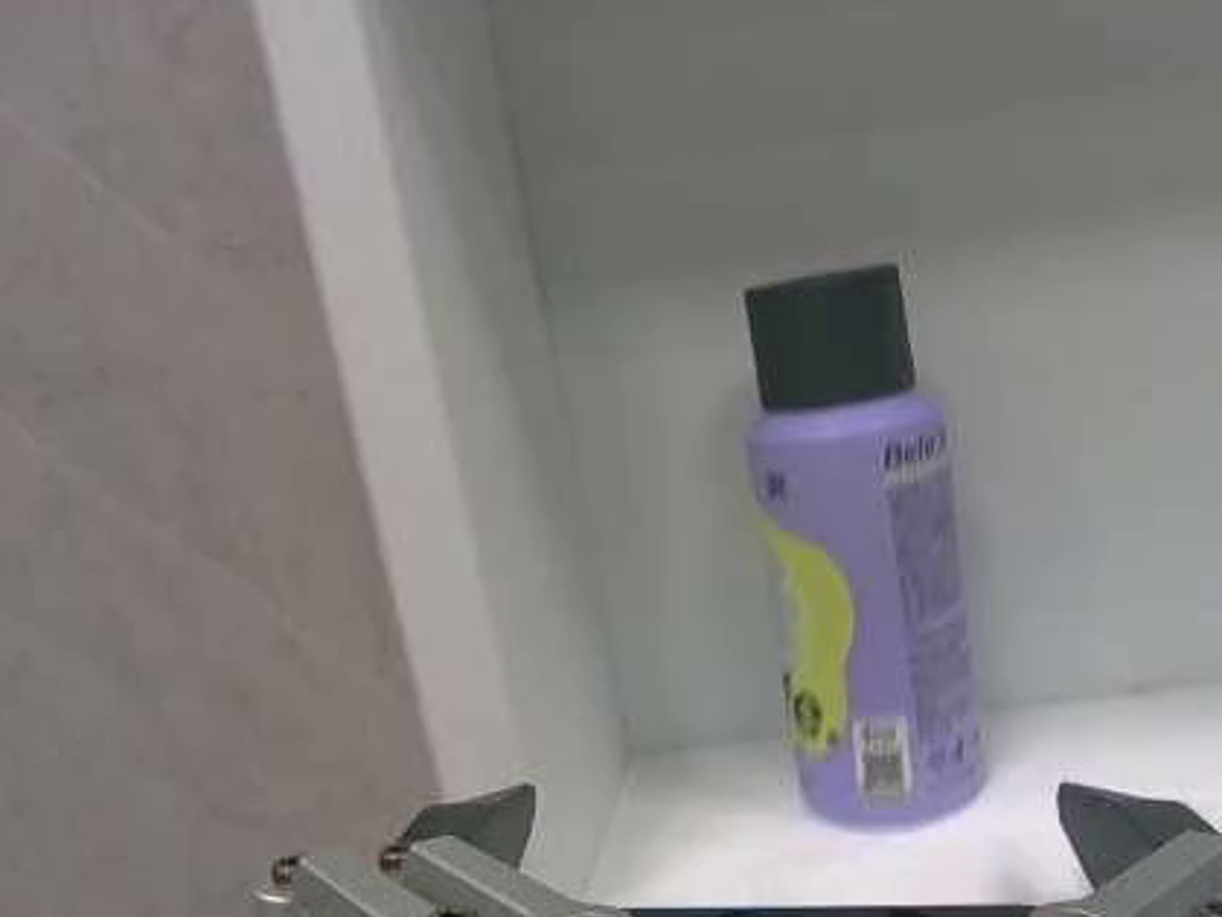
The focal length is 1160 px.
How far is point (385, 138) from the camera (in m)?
0.197
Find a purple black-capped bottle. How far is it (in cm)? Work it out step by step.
Location: (868, 554)
Edges: (824, 276), (904, 829)
Apparent size = √((904 − 824)² + (829 − 276)²) = 559 px
True size ≈ 12.2 cm
Depth = focal length × true size / apparent size = 1160 × 12.2 / 559 = 25.3 cm
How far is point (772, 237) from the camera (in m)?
0.287
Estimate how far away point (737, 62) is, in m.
0.277
